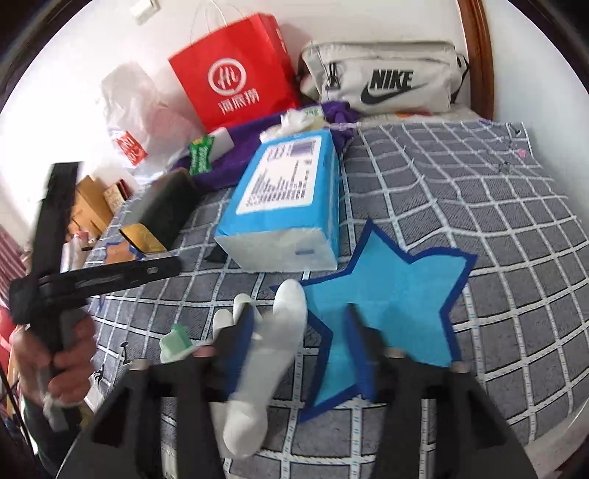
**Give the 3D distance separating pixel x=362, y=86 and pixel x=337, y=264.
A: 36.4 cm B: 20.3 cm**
A: 36.4 cm

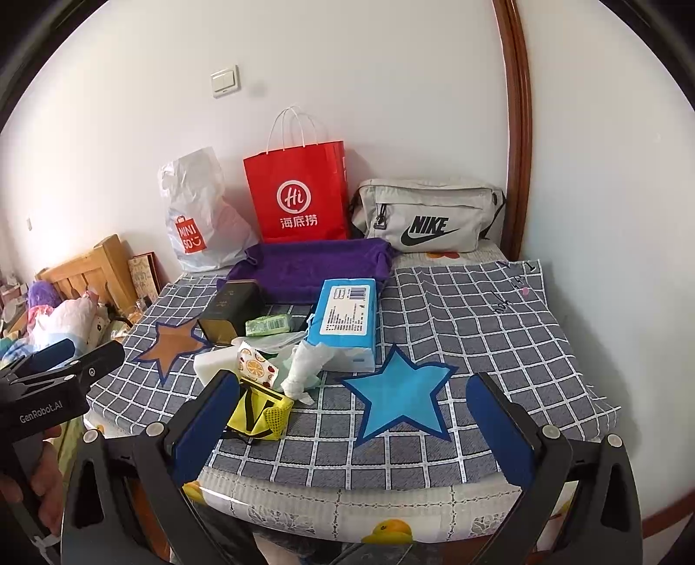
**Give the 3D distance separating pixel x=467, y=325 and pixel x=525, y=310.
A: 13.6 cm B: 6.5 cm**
A: 13.6 cm

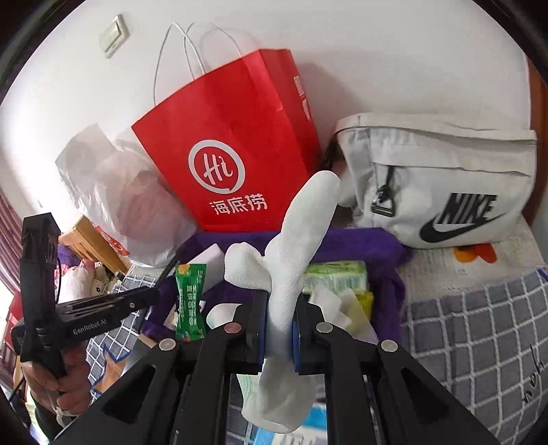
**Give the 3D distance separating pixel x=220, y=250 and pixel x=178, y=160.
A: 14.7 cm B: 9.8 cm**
A: 14.7 cm

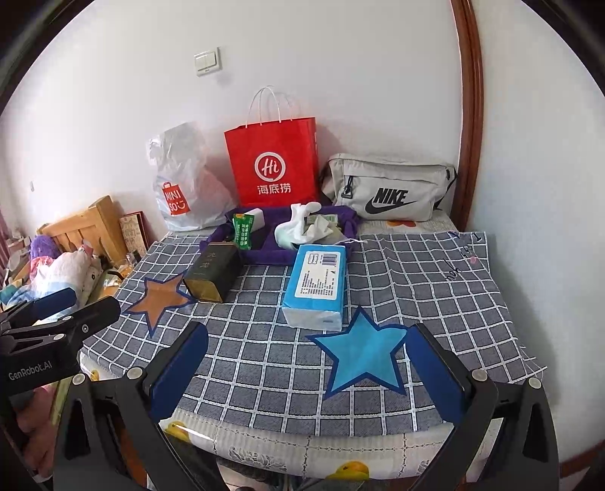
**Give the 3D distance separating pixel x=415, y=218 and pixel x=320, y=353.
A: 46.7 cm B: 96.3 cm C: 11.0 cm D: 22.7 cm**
A: 46.7 cm

